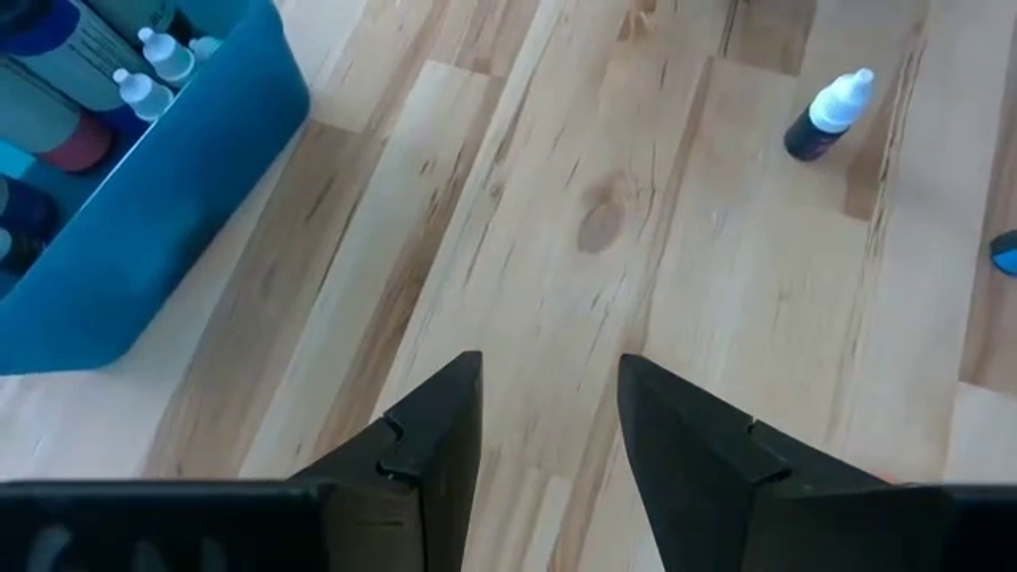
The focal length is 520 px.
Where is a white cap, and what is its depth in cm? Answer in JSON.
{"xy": [838, 104], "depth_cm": 19.8}
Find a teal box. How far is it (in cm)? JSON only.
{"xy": [80, 307], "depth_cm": 19.3}
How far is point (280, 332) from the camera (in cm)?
22.8
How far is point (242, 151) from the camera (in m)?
0.227
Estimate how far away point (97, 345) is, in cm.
21.0
